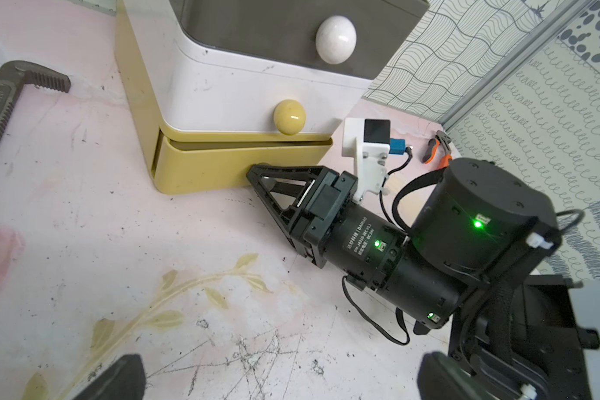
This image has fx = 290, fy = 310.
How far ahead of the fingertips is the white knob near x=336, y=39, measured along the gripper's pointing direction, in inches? 6.5
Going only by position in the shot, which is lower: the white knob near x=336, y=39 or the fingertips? the fingertips
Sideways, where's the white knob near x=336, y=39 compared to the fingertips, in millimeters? right 38
